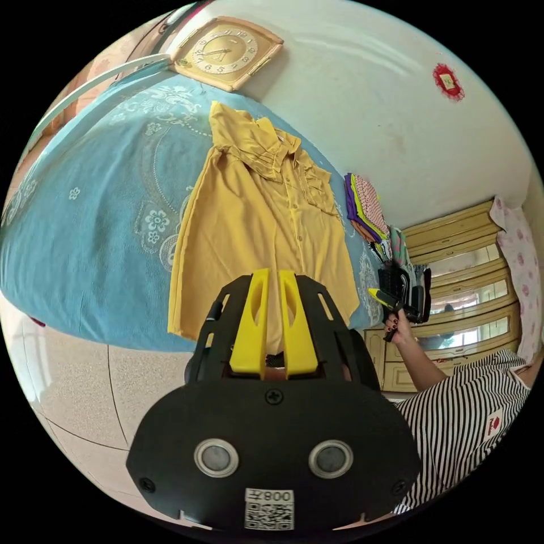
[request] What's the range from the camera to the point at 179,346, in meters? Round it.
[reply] 0.21 meters
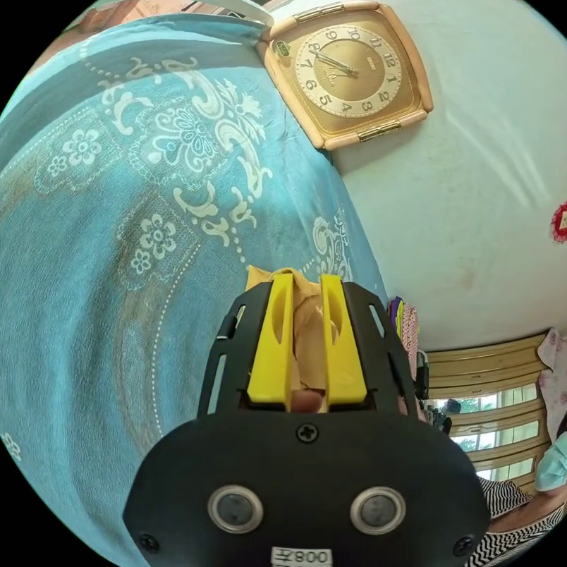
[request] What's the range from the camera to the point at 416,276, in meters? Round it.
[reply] 0.89 meters
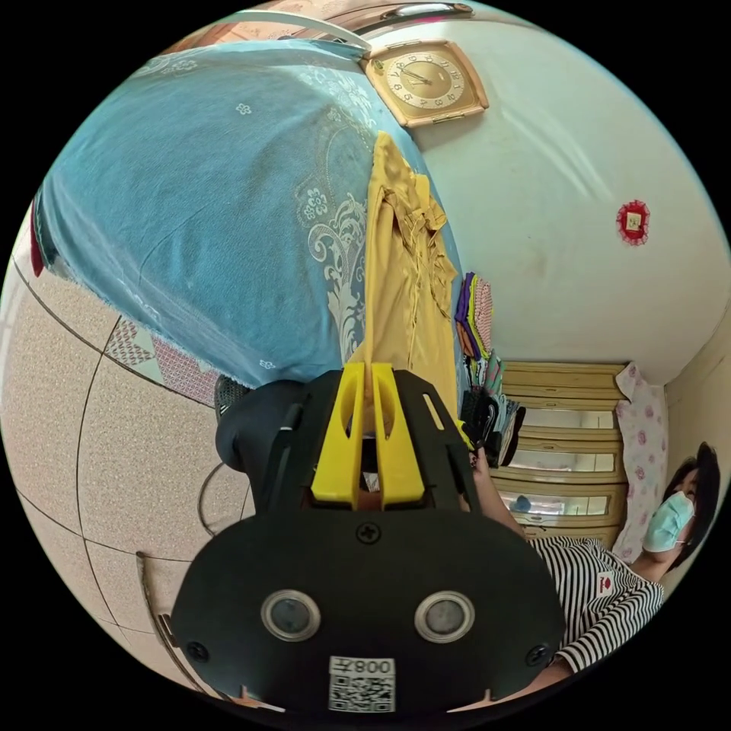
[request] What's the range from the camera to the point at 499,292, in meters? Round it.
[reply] 1.25 meters
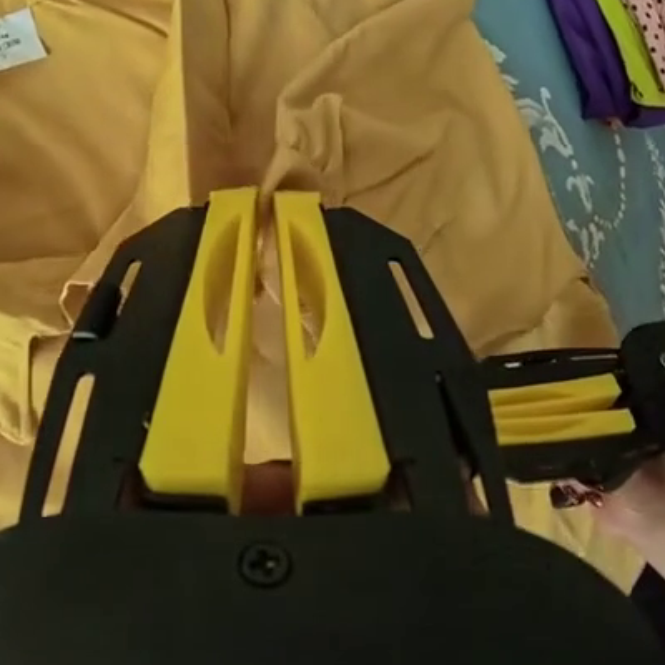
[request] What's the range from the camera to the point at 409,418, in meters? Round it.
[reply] 0.08 meters
